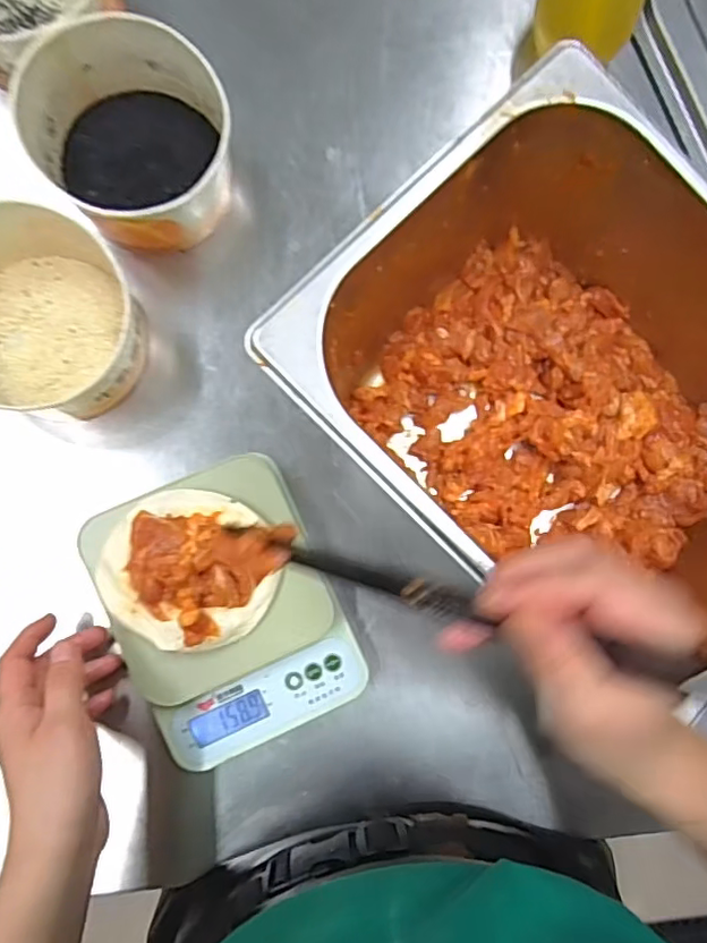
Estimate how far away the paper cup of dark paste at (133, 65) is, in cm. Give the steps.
Opposite edges: (120, 12), (121, 247)
Physical size ≈ 16.4 cm
Size in the image = √((121 − 120)² + (247 − 12)²) = 235 px
Focal length ≈ 630 px
Distance from the camera = focal length × physical size ÷ size in the image = 630 × 16.4 ÷ 235 = 44.0 cm
